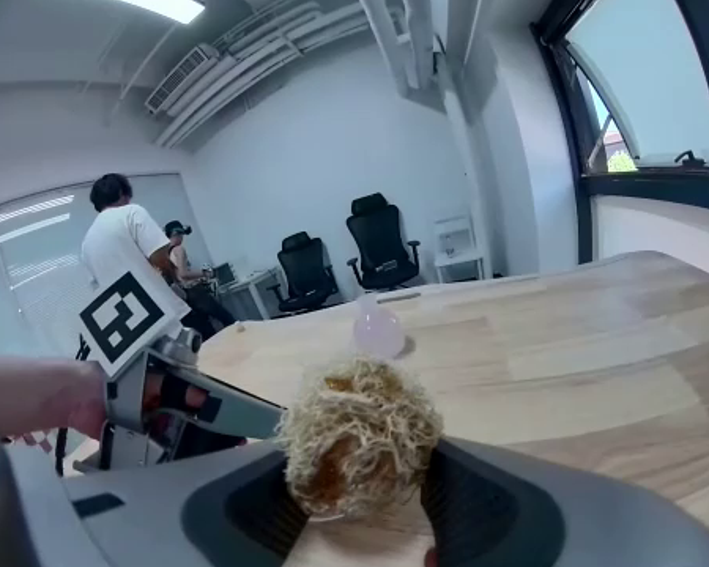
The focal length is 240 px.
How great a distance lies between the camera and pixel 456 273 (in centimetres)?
222.9

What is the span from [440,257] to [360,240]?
31.21 inches

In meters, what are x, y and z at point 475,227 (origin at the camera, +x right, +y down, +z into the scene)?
(1.045, -0.515, 1.947)

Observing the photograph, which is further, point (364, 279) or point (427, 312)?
point (364, 279)

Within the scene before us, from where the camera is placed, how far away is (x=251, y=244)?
286.4 centimetres

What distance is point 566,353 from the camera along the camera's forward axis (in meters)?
0.21

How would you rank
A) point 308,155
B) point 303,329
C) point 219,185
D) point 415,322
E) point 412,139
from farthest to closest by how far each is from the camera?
point 219,185
point 308,155
point 412,139
point 303,329
point 415,322

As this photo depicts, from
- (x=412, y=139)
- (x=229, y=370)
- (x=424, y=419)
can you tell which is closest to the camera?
(x=424, y=419)

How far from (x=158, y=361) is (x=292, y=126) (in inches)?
113.33

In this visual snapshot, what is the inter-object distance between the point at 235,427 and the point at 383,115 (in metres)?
2.66

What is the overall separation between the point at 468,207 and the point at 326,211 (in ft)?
4.70

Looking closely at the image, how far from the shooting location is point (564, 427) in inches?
5.20

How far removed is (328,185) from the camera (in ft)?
8.05

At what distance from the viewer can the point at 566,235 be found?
1.05 metres

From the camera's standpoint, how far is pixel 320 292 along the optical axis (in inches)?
91.34

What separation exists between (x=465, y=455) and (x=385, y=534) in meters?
0.12

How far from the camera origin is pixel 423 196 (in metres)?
2.24

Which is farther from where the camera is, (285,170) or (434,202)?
(285,170)

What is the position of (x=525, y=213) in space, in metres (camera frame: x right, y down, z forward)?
(1.007, -0.451, 1.224)

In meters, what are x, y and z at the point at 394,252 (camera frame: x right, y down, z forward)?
(0.388, -0.304, 2.307)

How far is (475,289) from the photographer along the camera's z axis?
18.47 inches

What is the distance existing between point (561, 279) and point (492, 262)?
5.727ft

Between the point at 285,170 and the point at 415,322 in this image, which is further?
the point at 285,170
